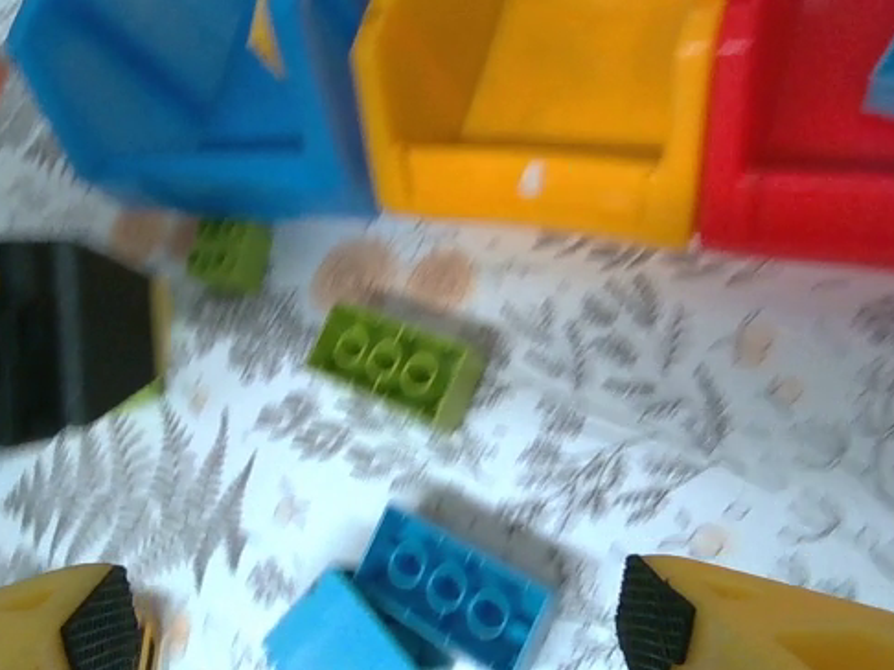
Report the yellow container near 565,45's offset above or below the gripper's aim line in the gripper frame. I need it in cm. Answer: Up 4.8 cm
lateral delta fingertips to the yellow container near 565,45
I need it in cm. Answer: Right 8.7 cm
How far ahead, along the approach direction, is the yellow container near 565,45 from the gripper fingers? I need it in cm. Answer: 26.1 cm
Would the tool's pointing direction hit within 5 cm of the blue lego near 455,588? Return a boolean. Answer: False
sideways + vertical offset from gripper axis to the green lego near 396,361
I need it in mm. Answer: Right 11 mm, down 59 mm
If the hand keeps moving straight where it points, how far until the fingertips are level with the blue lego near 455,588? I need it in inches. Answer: 4.3 in
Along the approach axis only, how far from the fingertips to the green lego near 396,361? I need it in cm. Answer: 17.2 cm
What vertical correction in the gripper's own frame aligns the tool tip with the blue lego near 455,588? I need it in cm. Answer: Down 11.1 cm
